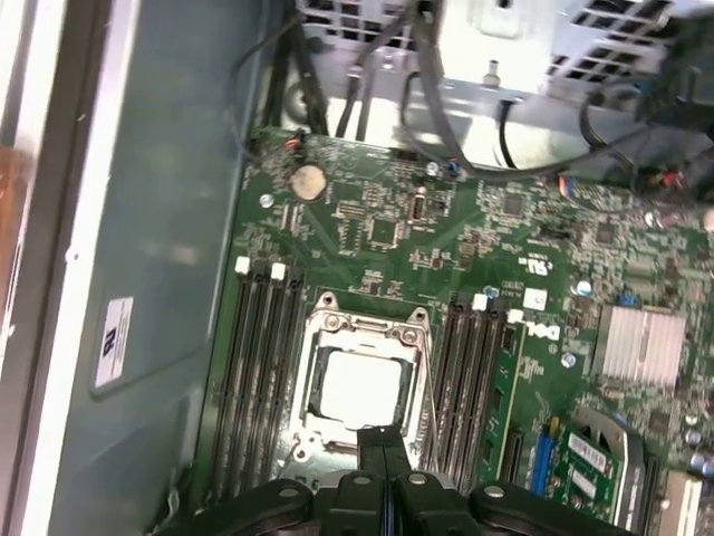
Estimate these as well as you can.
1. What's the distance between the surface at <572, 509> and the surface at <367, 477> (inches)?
1.9 inches
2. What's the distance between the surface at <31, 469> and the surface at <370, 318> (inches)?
6.9 inches
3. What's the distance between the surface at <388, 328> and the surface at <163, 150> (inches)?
6.0 inches
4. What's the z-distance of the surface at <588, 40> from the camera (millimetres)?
229 millimetres
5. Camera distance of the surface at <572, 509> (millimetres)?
99 millimetres
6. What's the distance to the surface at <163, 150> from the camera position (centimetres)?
16.6 centimetres
